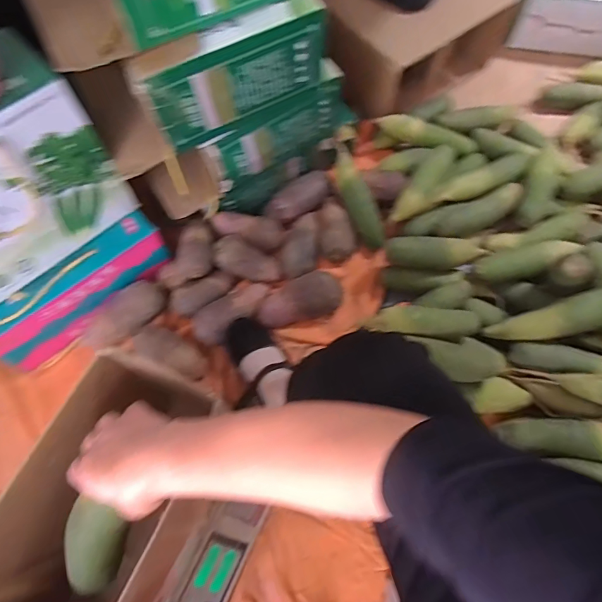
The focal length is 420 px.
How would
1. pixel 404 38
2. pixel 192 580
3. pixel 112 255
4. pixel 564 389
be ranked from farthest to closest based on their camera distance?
pixel 404 38 > pixel 112 255 > pixel 564 389 > pixel 192 580

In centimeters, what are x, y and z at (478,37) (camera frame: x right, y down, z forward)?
(45.1, -66.9, 106.2)

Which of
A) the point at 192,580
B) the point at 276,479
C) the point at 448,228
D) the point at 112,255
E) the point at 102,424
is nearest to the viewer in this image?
the point at 276,479

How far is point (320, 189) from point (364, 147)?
215 millimetres

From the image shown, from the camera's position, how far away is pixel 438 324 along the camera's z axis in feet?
2.367

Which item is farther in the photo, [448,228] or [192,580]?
[448,228]

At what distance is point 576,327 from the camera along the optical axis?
27.08 inches

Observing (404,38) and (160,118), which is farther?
(404,38)

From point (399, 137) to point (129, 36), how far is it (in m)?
0.614

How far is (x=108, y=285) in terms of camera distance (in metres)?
0.733

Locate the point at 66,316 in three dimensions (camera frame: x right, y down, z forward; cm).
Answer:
(-41.0, 2.7, 73.0)

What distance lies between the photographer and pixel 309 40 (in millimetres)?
594

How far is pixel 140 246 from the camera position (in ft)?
2.466

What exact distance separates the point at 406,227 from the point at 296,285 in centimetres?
27.4

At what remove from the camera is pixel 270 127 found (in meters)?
0.703

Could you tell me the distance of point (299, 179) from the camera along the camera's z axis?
913 mm

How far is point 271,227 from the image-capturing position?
2.729 feet

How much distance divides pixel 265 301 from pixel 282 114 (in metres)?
0.332

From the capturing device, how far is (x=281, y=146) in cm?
75.5

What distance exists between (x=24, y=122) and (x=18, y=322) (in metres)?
0.326

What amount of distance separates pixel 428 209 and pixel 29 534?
82.1 cm

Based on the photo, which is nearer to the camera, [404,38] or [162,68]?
[162,68]

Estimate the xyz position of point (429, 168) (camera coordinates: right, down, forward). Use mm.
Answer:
(286, -294, 929)
